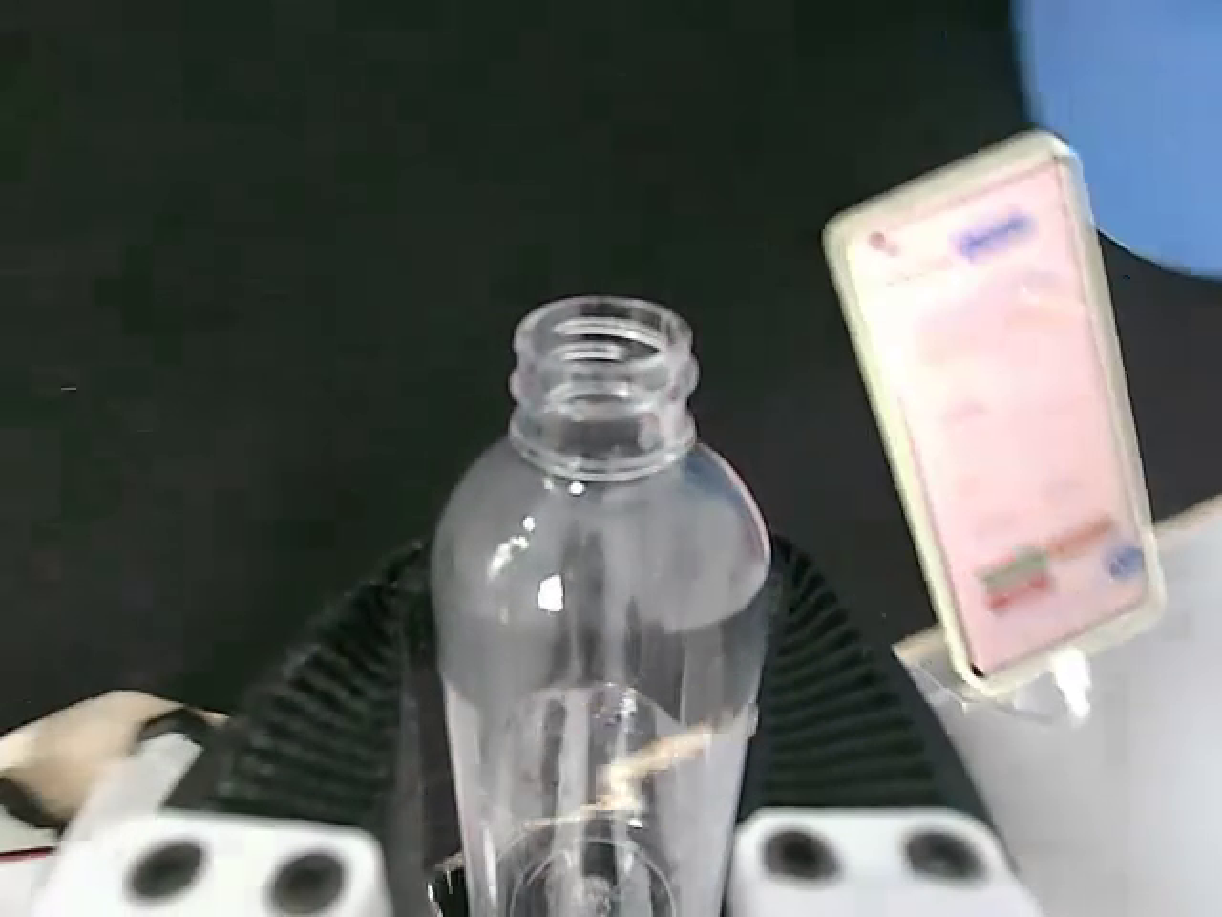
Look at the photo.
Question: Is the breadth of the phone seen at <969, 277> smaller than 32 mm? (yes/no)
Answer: no

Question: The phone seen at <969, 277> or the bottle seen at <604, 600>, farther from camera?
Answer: In terms of distance to the camera, between the phone seen at <969, 277> and the bottle seen at <604, 600> the larger belongs to the phone.

